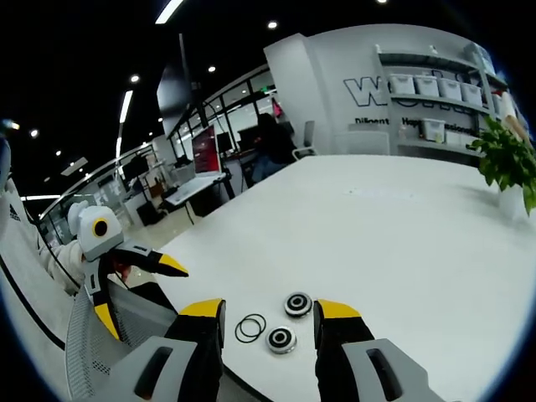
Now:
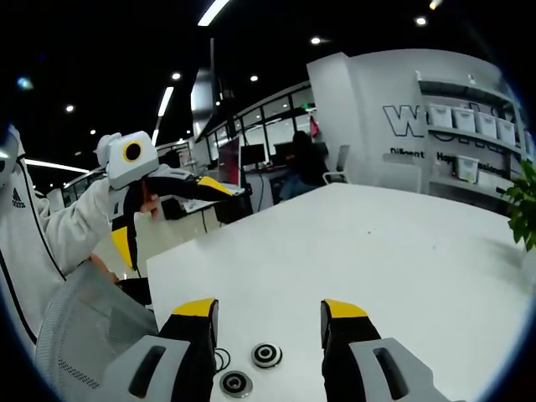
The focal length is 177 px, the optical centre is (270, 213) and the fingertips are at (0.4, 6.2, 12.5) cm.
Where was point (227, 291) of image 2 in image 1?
[229, 270]
